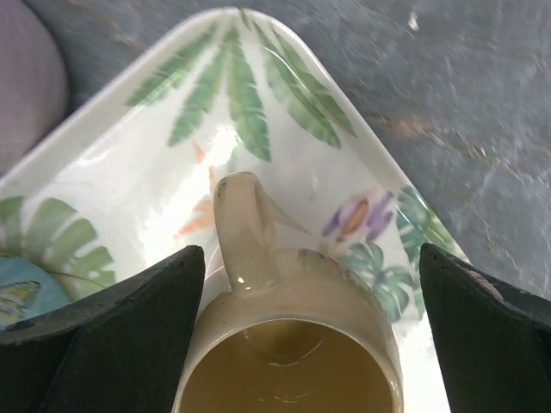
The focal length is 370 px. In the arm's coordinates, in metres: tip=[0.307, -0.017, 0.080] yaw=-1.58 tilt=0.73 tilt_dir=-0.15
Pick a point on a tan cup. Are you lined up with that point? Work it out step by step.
Tan cup: pixel (292, 352)
Where the gripper would land if lowered straight down: (296, 222)
Offset right in the picture ≈ -0.006 m
Offset up in the picture ≈ -0.057 m
Picture right, in the arm's axes = (cos(yaw), sin(yaw)) = (cos(-1.58), sin(-1.58)) = (-0.009, -1.000)
Picture up, in the arm's axes = (-sin(yaw), cos(yaw)) = (1.000, -0.009)
Move = offset right × picture right + offset up × picture up = -0.006 × (-0.009, -1.000) + (-0.057) × (1.000, -0.009) = (-0.057, 0.007) m
New position = tip + move = (0.307, -0.017) + (-0.057, 0.007) = (0.250, -0.010) m
Length of the move = √((-0.057)² + 0.007²) = 0.057 m
Lined up (within 0.02 m)? 0.057 ≥ 0.02, so no
